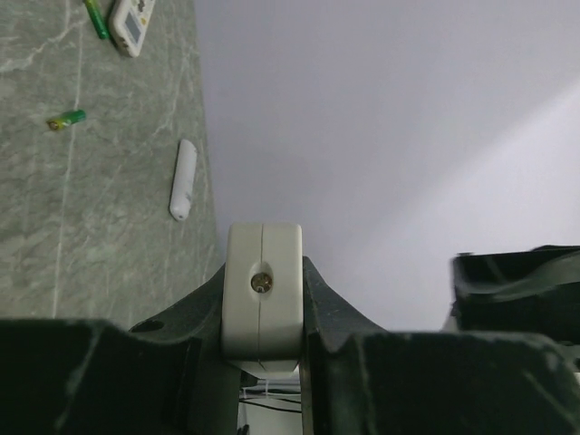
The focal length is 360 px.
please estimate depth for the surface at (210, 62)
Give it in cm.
76.5 cm from the camera.

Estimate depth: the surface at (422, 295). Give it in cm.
About 82.5 cm from the camera.

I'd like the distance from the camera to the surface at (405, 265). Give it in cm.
Somewhere near 81.4 cm.

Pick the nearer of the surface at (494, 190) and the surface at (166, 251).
the surface at (166, 251)

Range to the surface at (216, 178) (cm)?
The surface at (216, 178) sits about 80.9 cm away.

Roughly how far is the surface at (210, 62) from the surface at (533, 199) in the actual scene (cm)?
The distance is about 76.5 cm.

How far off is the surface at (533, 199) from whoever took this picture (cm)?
Depth: 76.9 cm.

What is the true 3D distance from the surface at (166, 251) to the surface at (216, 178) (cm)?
Close to 30.2 cm.

